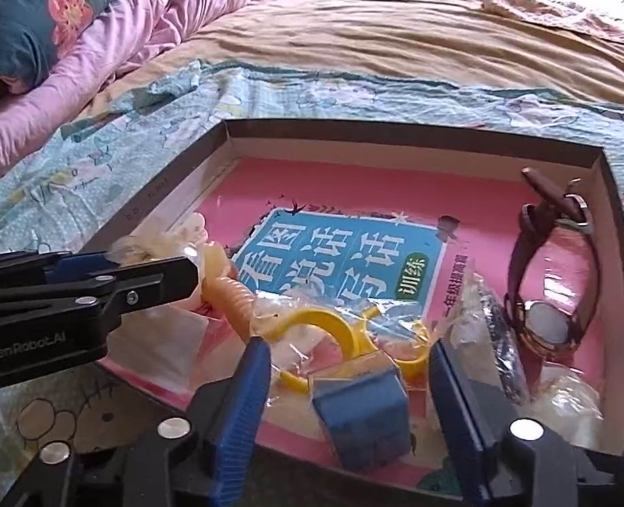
Okay, how far behind the spot at pixel (105, 239) does the spot at pixel (568, 78) sit, in centimetres? Number only. -> 12.5
Okay, how far behind the spot at pixel (371, 228) does the spot at pixel (565, 57) sit, in centimetres? Number only. -> 17.2
Okay, how far behind the spot at pixel (504, 453) does the spot at pixel (470, 225) sit, in centimetres? Number only. -> 17.3
